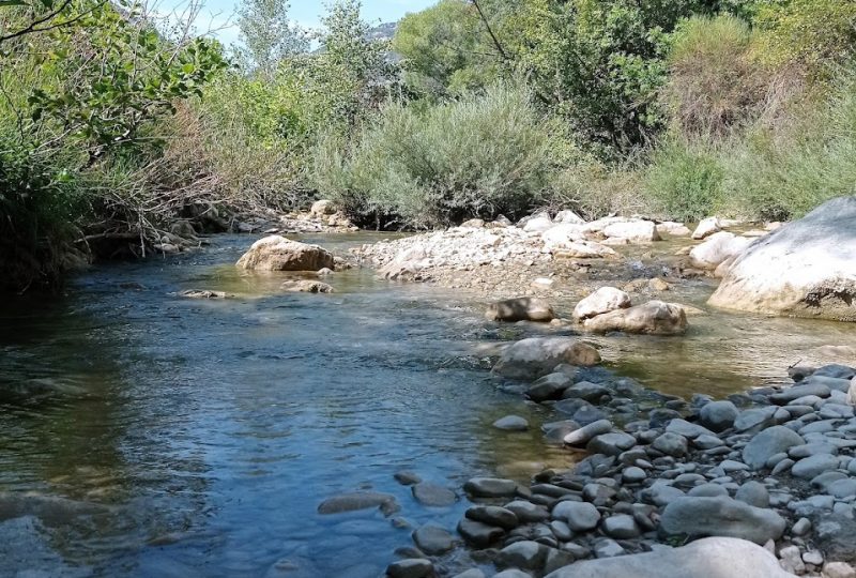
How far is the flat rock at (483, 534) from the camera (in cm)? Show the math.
Endpoints: (457, 523), (503, 536)
Actual size ≈ 16.6 cm
Apparent size = √((503 − 457)² + (536 − 523)²) = 48 px
Focal length ≈ 850 px
Depth = focal length × actual size ÷ apparent size = 850 × 16.6 ÷ 48 = 294.0 cm
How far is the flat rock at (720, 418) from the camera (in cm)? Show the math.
Endpoints: (698, 414), (738, 414)
Actual size ≈ 19.9 cm
Apparent size = 738 − 698 = 40 px
Depth = focal length × actual size ÷ apparent size = 850 × 19.9 ÷ 40 = 422.9 cm
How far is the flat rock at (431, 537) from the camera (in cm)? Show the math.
Endpoints: (412, 539), (455, 539)
Actual size ≈ 14.8 cm
Apparent size = 455 − 412 = 43 px
Depth = focal length × actual size ÷ apparent size = 850 × 14.8 ÷ 43 = 292.6 cm
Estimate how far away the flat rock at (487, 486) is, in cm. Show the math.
Endpoints: (463, 487), (517, 487)
Actual size ≈ 21.7 cm
Apparent size = 517 − 463 = 54 px
Depth = focal length × actual size ÷ apparent size = 850 × 21.7 ÷ 54 = 341.6 cm
